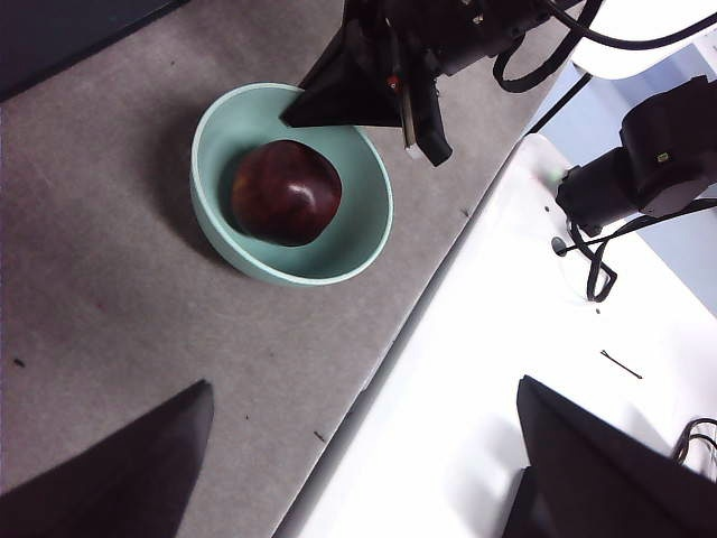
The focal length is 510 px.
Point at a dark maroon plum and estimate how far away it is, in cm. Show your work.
Position in the image: (287, 185)
Edge pixels: (236, 178), (337, 207)
Span in pixels = √((337 - 236)² + (207 - 178)²) = 105 px
Actual span ≈ 5.8 cm
Distance = focal length · actual span / span in pixels = 510 · 5.8 / 105 = 28.2 cm
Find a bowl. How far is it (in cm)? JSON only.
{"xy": [242, 122], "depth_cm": 30.3}
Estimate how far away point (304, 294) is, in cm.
32.5
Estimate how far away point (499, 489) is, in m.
0.36
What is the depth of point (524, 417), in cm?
11.5
